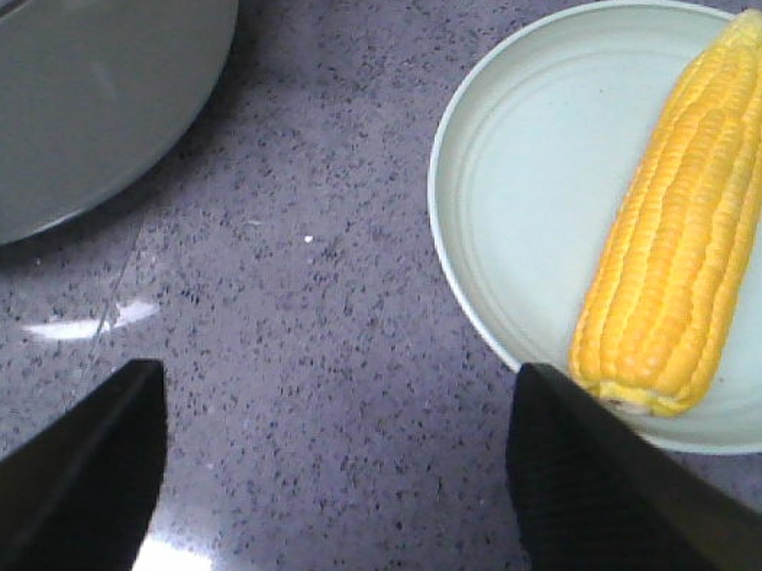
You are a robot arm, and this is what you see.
For the grey-green electric pot, what's the left/right correction for the gripper? Reply in plain English. 9.7 centimeters left.
Going 30 centimeters along the direction the fingers point: short of the grey-green electric pot still? no
The cream plate: how far in front of the fingers, along the direction the hand points? Reply in plain English. Close to 21.6 centimeters.
